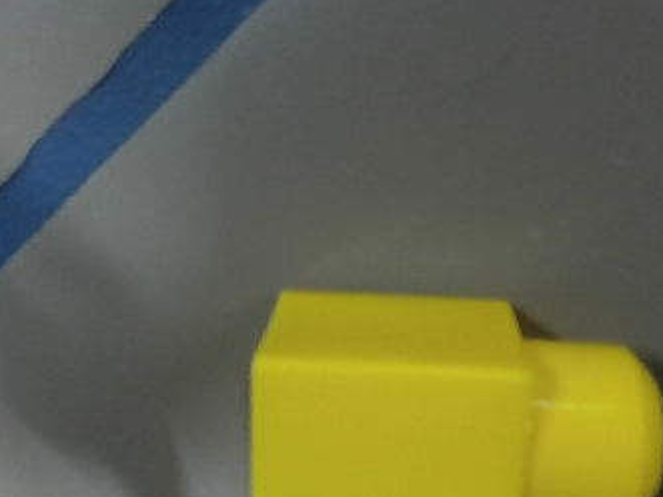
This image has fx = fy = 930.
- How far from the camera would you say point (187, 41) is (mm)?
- 147 mm.
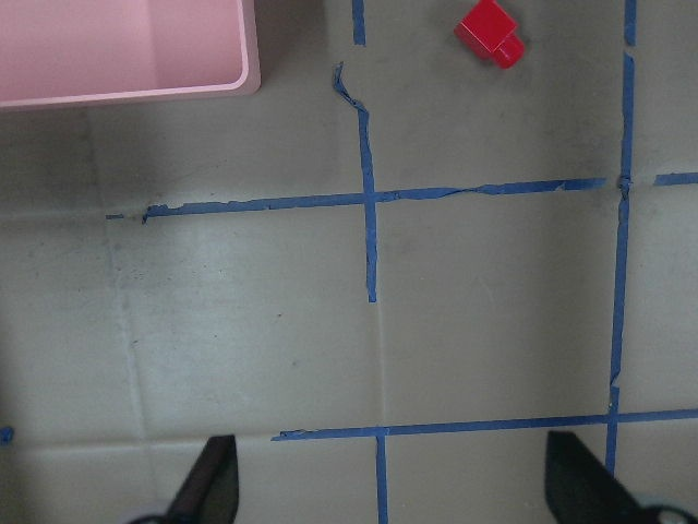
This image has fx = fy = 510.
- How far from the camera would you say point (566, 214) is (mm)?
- 476 mm.
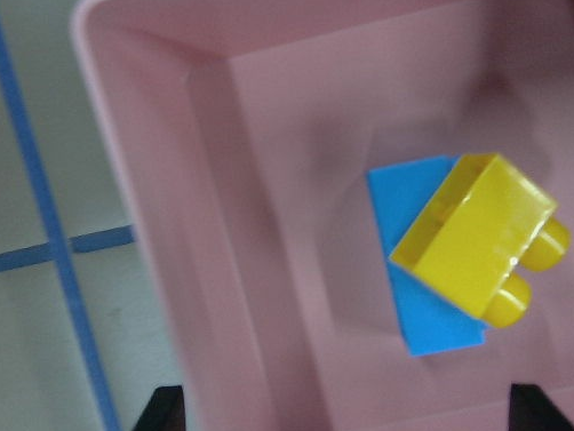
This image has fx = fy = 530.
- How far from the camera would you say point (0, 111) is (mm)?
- 302 mm.
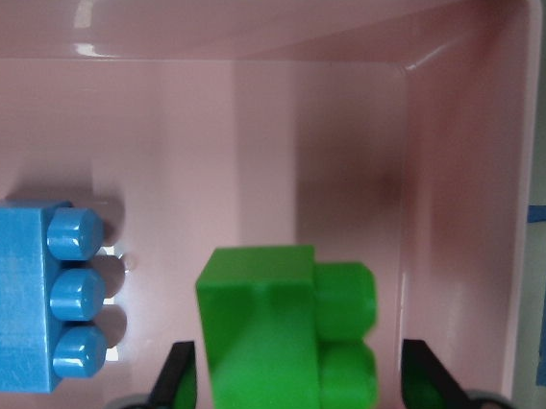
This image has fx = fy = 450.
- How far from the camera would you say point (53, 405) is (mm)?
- 260 mm.
